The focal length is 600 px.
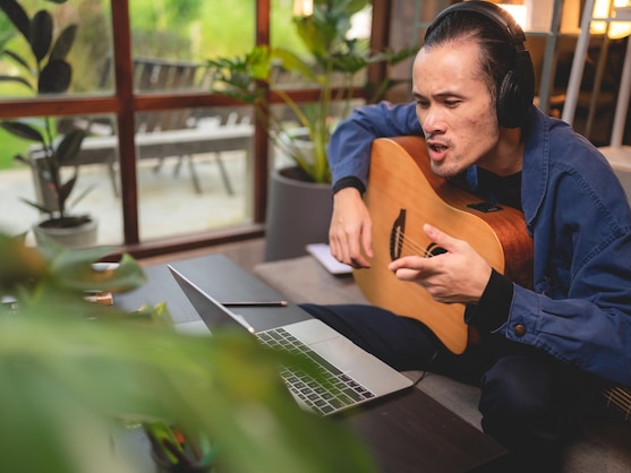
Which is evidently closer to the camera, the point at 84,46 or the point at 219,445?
the point at 219,445

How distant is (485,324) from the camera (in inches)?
43.7

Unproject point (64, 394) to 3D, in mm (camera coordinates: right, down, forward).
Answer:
(-104, 65, 249)

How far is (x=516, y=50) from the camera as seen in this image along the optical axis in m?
1.19

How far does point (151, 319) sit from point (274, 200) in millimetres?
2116

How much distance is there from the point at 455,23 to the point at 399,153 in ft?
1.46

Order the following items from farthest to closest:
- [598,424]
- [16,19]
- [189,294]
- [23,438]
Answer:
1. [16,19]
2. [598,424]
3. [189,294]
4. [23,438]

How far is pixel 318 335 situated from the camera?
4.05 feet

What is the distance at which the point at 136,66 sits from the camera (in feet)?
8.07

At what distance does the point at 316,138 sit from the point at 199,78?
1.89 ft

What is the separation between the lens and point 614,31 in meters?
1.90

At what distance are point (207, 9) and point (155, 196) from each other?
856mm

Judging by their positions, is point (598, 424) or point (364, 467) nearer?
point (364, 467)

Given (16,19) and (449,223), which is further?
(16,19)

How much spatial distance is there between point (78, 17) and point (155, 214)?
874 millimetres

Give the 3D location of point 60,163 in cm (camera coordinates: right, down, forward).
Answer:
(-96, -28, 228)

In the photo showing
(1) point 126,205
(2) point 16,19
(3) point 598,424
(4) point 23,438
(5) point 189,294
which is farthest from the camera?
(1) point 126,205

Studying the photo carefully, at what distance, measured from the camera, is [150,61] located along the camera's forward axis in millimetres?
2507

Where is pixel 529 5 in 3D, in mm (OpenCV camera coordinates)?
(770, -833, 2166)

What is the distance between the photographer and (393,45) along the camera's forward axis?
2987mm

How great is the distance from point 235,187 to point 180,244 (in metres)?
0.42

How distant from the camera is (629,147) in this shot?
1909 mm

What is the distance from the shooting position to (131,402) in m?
0.25
